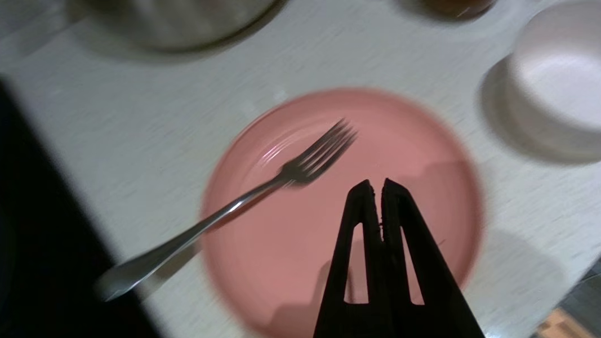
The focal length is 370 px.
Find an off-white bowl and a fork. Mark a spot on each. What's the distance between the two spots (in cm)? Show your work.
Off-white bowl: pixel (597, 85), depth ≈ 27.0 cm
Fork: pixel (231, 205), depth ≈ 26.9 cm
Gap in the image plane ≈ 28.7 cm
Depth gap = 27.0 - 26.9 = 0.1 cm
Straight-line distance = √(gap in the image plane² + depth gap²) = √(28.7² + 0.1²) = 28.7 cm
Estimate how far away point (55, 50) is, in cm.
37.4
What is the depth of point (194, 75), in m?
0.335
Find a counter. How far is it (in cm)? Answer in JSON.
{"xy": [152, 140], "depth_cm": 31.3}
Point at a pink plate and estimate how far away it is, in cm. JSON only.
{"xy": [298, 265], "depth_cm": 24.9}
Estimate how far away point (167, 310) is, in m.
0.254
